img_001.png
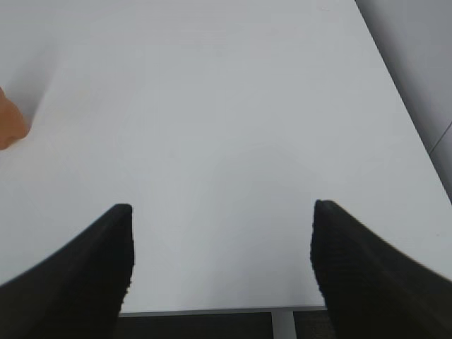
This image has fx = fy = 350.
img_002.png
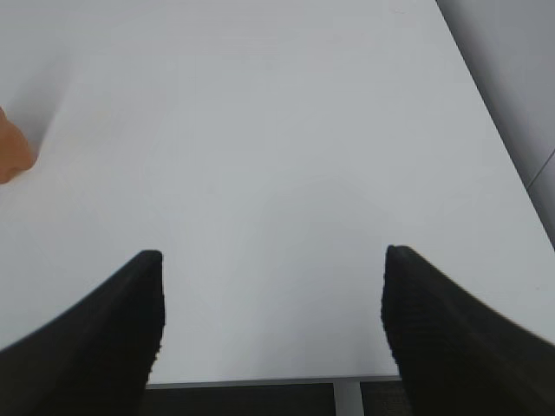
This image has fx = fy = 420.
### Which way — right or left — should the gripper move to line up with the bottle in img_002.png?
left

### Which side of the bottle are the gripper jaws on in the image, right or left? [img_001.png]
right

